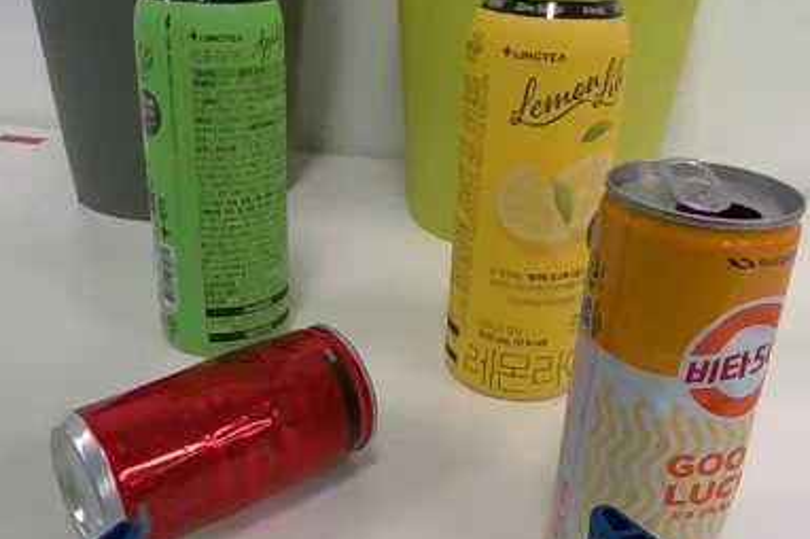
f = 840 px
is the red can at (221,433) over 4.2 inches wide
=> No.
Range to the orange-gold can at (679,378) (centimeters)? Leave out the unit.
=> 22.1
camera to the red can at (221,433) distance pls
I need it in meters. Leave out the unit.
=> 0.271
